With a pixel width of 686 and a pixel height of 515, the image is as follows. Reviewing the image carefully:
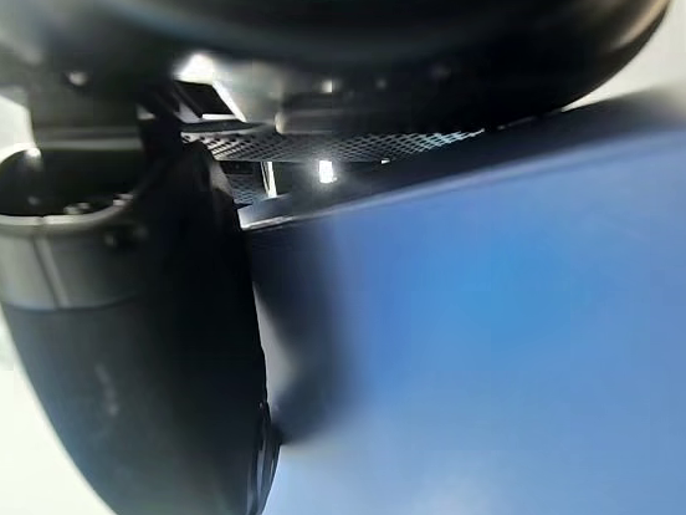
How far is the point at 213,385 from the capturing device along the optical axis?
65 millimetres

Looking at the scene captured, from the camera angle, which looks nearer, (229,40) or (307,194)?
(229,40)

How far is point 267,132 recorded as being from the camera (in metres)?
0.072

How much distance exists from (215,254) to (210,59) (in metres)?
0.028

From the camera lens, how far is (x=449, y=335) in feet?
0.218

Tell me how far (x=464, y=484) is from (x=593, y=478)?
2.6cm

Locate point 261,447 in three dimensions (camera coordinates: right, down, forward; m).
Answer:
(-0.018, 0.042, 0.081)

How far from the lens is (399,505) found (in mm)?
90

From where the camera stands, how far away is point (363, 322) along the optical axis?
0.222 ft

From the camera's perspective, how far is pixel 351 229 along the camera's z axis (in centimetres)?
6.0

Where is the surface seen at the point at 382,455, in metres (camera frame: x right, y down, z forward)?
(0.009, 0.048, 0.089)

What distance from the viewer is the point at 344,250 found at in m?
0.062

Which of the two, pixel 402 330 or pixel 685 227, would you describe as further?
pixel 402 330

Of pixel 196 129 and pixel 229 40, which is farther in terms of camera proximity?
pixel 196 129

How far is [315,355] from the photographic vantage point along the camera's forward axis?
0.077m

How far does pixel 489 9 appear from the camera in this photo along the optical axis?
1.78 inches

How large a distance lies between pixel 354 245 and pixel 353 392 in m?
0.035

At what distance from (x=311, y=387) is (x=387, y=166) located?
0.164ft

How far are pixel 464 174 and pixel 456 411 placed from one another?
4.7 centimetres

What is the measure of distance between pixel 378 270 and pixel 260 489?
56 mm

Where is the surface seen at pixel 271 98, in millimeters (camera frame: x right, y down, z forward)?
(-11, -24, 57)
